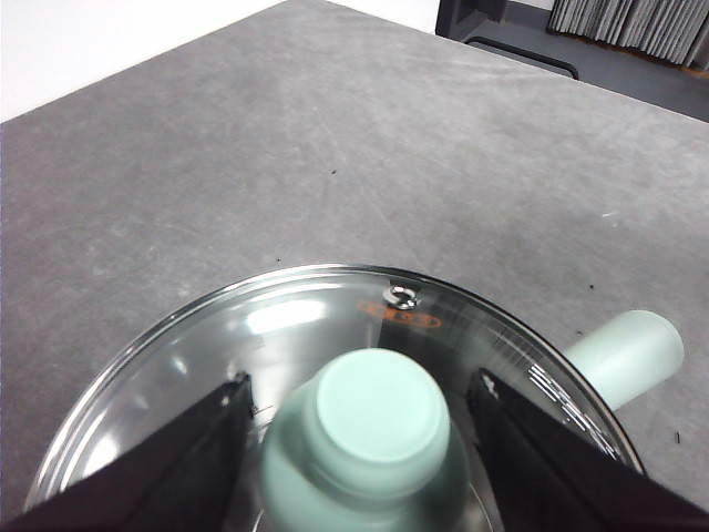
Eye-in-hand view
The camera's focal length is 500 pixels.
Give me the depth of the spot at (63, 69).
Approximately 0.504 m.
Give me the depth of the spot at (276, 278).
Approximately 0.184 m.
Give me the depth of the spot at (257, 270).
Approximately 0.378 m.
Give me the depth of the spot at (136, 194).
Approximately 0.422 m.
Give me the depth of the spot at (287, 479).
Approximately 0.106 m.
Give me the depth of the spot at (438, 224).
Approximately 0.438 m.
